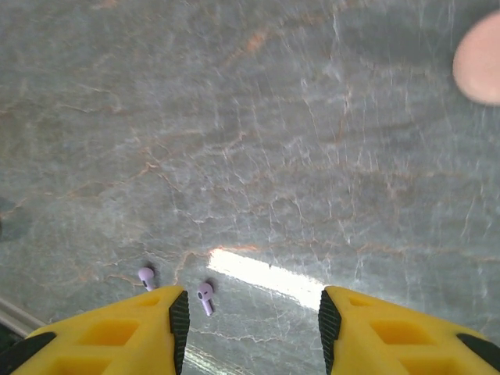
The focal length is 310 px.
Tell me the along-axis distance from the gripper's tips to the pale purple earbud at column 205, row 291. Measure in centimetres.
Estimated 13.7 cm.
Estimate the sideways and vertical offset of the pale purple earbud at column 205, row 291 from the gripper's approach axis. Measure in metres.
It's 0.043 m to the left and 0.135 m down.
